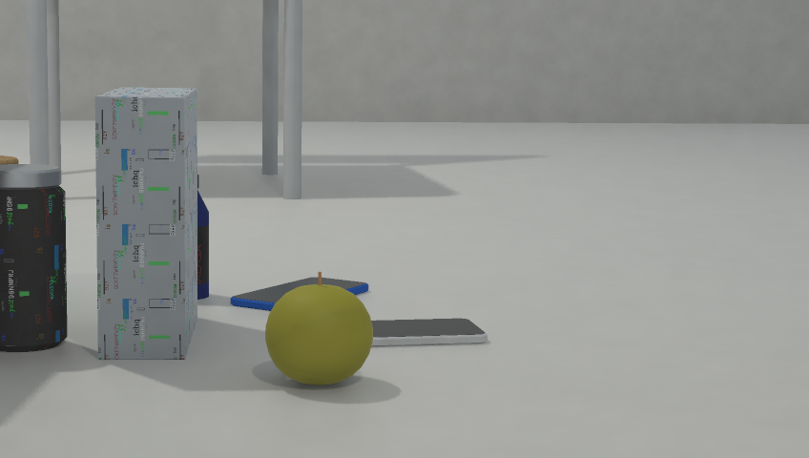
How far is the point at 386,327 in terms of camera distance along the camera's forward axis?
1.29 metres

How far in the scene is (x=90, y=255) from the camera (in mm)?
1713

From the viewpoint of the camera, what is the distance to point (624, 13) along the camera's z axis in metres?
4.28

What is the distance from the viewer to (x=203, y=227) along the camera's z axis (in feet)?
4.74

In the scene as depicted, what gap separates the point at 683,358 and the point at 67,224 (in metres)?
1.01

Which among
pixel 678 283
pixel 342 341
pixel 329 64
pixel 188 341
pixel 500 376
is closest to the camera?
pixel 342 341

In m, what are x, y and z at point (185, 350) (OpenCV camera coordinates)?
(-0.175, 0.097, 1.191)

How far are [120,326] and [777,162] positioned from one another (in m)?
2.16

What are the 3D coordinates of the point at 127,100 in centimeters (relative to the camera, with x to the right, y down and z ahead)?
(-21.5, -10.0, 115.6)

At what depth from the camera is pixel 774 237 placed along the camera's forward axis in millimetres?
1959

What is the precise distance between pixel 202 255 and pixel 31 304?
0.27 meters

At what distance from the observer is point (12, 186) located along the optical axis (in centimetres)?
118.4

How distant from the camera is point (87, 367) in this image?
1.16 metres

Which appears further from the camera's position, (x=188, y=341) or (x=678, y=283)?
(x=678, y=283)

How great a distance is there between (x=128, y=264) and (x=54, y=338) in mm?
100

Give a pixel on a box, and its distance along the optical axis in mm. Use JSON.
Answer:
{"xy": [146, 222], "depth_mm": 1170}

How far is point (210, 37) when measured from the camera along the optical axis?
4077mm

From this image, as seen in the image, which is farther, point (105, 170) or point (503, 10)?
point (503, 10)
